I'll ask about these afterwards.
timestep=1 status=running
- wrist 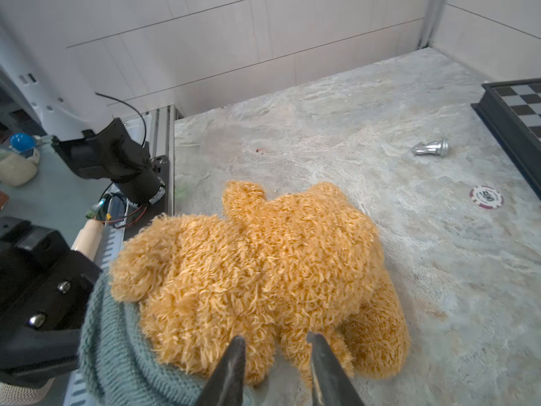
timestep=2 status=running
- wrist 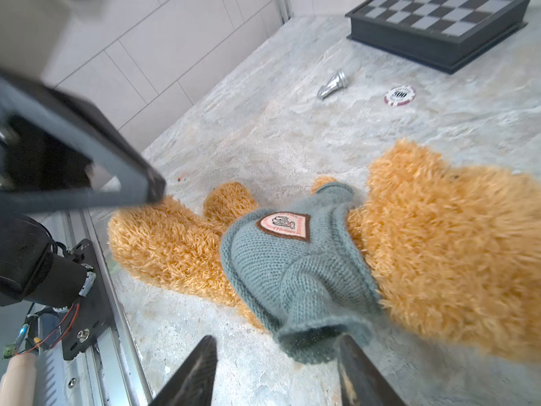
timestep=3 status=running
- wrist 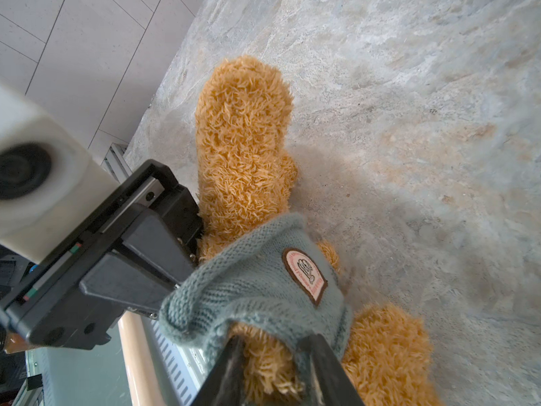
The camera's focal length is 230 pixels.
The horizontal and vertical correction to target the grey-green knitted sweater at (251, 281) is 0.009 metres left and 0.012 metres up.
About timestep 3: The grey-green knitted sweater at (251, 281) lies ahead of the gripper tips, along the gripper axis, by 0.024 metres.
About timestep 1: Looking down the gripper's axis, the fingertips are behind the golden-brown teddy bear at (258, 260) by 0.065 metres.
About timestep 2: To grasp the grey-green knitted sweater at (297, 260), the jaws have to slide right.
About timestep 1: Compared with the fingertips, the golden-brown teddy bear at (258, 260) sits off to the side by 0.008 metres left.
